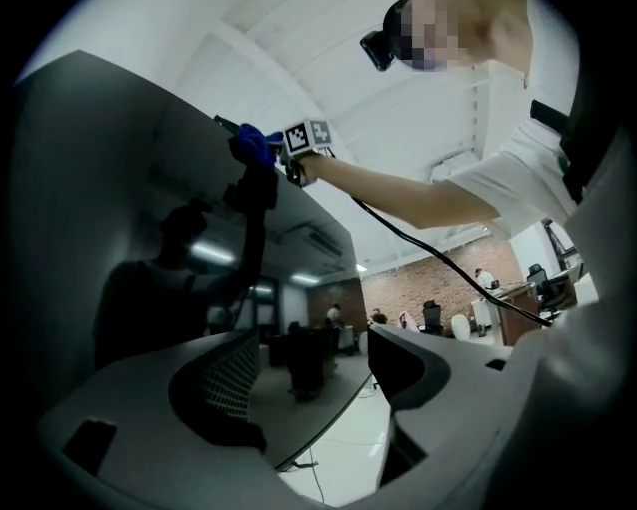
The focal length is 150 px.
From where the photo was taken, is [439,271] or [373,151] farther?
[439,271]

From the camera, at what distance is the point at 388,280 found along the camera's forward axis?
16.481ft

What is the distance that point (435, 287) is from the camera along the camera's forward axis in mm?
4186

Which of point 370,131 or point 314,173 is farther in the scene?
point 370,131

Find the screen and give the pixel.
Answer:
(130, 249)

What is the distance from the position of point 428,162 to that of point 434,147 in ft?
0.831

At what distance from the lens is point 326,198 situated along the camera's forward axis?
2.257 metres

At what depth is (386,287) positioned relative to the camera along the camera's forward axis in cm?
498.4

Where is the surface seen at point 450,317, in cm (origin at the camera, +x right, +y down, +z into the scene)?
(416.7, 200.0, 369.4)

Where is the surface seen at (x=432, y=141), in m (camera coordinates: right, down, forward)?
(1.453, -1.442, 1.368)

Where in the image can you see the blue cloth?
(251, 145)

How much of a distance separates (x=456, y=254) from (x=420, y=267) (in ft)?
4.457

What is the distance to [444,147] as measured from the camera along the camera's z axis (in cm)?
141.3

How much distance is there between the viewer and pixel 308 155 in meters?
0.304

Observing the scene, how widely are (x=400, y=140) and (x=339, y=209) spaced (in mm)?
1405

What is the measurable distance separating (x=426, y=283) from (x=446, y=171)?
3.962m

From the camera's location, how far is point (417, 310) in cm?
426.6

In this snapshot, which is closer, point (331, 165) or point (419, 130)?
point (331, 165)

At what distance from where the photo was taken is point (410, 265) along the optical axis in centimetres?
478.6
